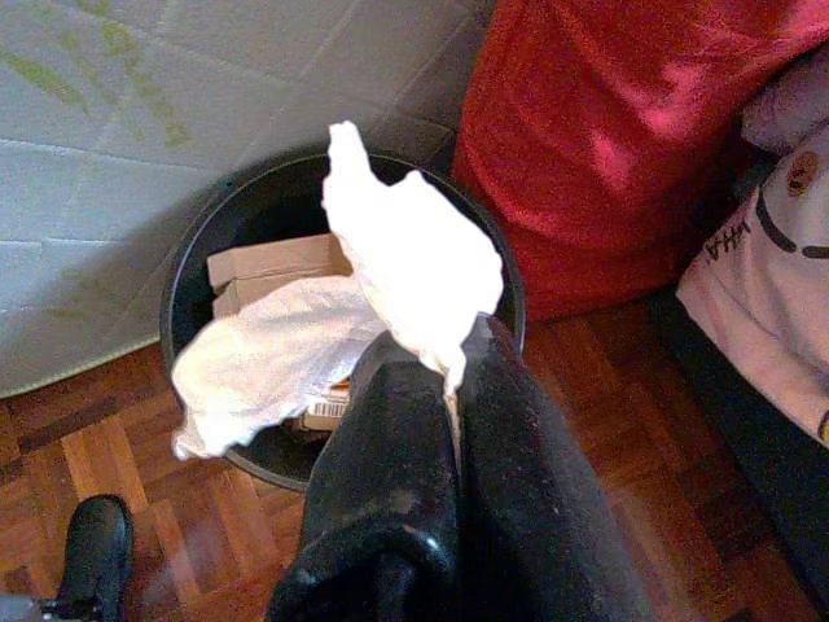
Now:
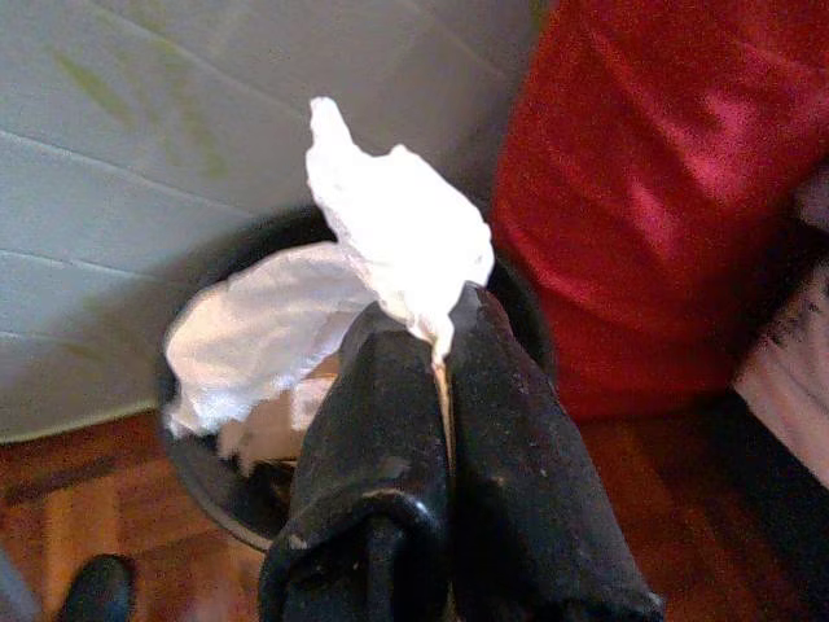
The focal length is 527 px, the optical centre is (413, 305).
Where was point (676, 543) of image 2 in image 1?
[624, 409]
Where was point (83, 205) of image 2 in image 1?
[49, 189]
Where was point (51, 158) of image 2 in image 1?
[8, 151]
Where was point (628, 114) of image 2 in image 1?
[590, 80]
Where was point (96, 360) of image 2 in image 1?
[82, 318]
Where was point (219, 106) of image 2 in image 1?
[176, 79]
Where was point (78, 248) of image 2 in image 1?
[49, 227]
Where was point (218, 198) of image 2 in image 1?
[184, 163]
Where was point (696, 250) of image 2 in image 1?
[647, 186]
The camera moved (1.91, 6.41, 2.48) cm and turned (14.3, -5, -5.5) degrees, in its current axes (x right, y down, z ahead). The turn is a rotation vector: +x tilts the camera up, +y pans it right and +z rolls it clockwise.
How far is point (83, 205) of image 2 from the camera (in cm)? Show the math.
Match in image 1: (49, 189)
Lens distortion: small
Without the rotation = (49, 189) rotated by (-14.3, 5, 5.5) degrees = (128, 295)
Parallax in y = 295 - 205 = 90 px
Pixels from centre = 295 - 305 = -10 px
Depth = (focal length * move down - pixels from centre * move ahead) / parallax = (527 * 6.41 - (-10) * 2.48) / 90 = (3378.07 - (-24.8)) / 90 = 3402.87 / 90 = 37.8 cm
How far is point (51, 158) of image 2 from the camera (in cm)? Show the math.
Match in image 1: (8, 151)
Lens distortion: small
Without the rotation = (8, 151) rotated by (-14.3, 5, 5.5) degrees = (101, 260)
Parallax in y = 260 - 158 = 102 px
Pixels from centre = 260 - 305 = -45 px
Depth = (focal length * move down - pixels from centre * move ahead) / parallax = (527 * 6.41 - (-45) * 2.48) / 102 = (3378.07 - (-111.6)) / 102 = 3489.67 / 102 = 34.2 cm
